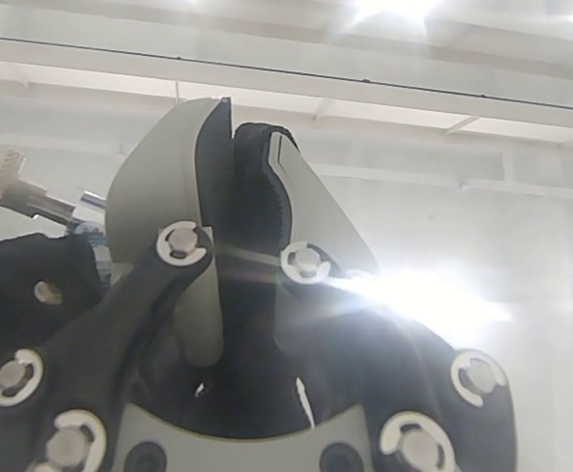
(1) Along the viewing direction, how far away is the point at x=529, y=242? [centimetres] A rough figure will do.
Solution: It's 488 centimetres away.
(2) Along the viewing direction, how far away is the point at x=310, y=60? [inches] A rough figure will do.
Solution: About 191 inches from the camera.
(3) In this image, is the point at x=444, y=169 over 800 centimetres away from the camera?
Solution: no
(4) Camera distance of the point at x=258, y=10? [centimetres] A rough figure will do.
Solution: Maybe 459 centimetres.
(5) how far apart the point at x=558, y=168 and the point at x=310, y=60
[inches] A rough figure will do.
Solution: Around 115 inches, point to point.
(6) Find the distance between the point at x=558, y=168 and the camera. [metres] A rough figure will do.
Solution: Approximately 5.09 metres.
